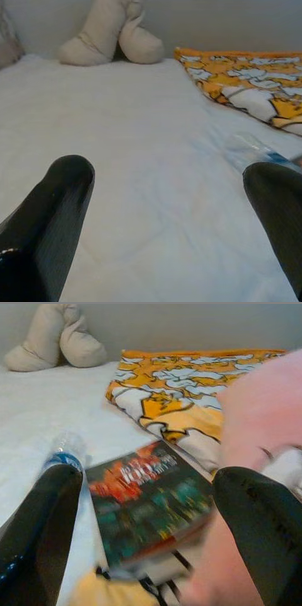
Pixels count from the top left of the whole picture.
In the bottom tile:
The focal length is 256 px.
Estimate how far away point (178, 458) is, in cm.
36.4
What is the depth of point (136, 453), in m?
0.417
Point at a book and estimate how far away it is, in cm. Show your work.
Location: (145, 502)
Edges: (97, 520), (206, 479)
Apparent span = sqrt((206 - 97)**2 + (520 - 479)**2) = 116 px
Physical span ~ 14.0 cm
Distance = focal length * physical span / apparent span = 256 * 14.0 / 116 = 30.9 cm
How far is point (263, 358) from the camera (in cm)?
100.9
